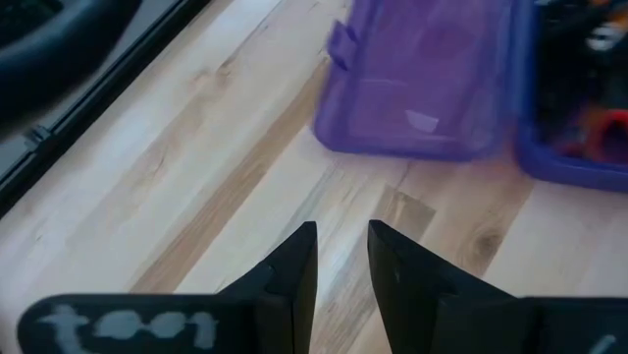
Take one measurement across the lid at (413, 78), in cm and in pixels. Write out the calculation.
Real size: about 14.4 cm
Endpoints: (329, 77), (507, 80)
Size in the image = sqrt((507 - 329)^2 + (80 - 77)^2) = 178 px
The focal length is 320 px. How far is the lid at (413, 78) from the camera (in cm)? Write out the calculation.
Depth = focal length * real size / size in the image = 320 * 14.4 / 178 = 25.9 cm
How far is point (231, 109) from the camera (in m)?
0.308
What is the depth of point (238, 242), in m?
0.248
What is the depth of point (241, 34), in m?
0.351
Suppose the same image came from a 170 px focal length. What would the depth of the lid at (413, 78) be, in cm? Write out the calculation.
Depth = focal length * real size / size in the image = 170 * 14.4 / 178 = 13.8 cm
